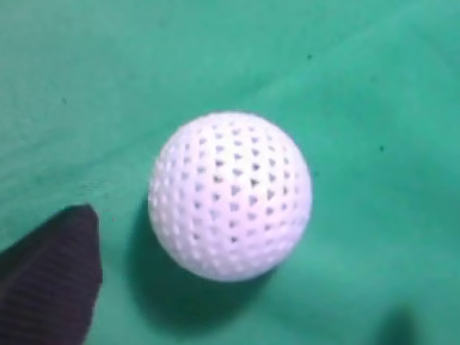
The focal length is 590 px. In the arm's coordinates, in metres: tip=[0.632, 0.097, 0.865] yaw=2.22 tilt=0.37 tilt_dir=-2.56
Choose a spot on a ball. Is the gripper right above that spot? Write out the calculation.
Ball: at (231, 196)
Spot straight below the gripper: (297, 205)
Offset right in the image ≈ -0.016 m
Offset up in the image ≈ 0.010 m
Image right, in the arm's axes = (cos(yaw), sin(yaw)) = (cos(2.22), sin(2.22)) = (-0.605, 0.797)
Image up, in the arm's axes = (-sin(yaw), cos(yaw)) = (-0.797, -0.605)
Move = offset right · image right + offset up · image up = -0.016 · (-0.605, 0.797) + 0.010 · (-0.797, -0.605) = (0.002, -0.019) m
New position = tip + move = (0.632, 0.097) + (0.002, -0.019) = (0.634, 0.078) m
Distance to move = √(0.002² + (-0.019)²) = 0.019 m
Lined up (within 0.02 m)? 0.019 < 0.02, so yes
